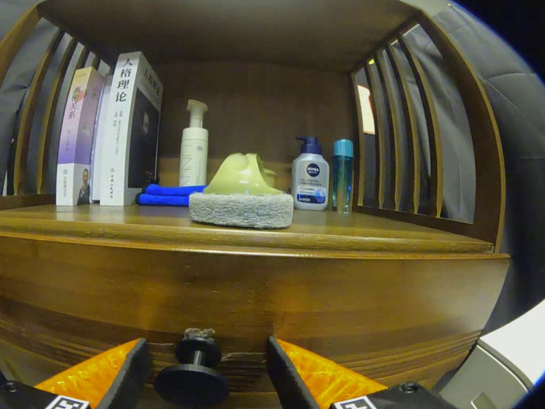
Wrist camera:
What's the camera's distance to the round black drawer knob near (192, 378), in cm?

Looks like 9.4cm.

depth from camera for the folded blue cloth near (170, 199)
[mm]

Maybe 316mm.

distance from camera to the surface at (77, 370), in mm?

Estimated at 68mm.

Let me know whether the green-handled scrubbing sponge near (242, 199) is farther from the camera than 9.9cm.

Yes.

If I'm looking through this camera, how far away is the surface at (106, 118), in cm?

27.8cm, roughly.

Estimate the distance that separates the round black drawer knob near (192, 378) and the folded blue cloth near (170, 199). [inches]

It comes to 10.4in.

